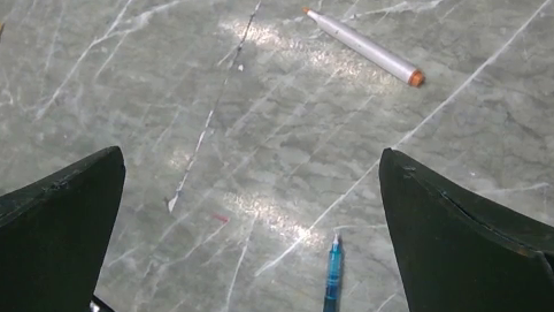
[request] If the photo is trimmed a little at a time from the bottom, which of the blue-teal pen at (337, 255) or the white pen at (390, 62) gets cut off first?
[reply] the blue-teal pen
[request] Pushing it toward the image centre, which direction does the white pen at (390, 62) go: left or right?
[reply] left
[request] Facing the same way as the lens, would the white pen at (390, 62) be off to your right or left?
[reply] right
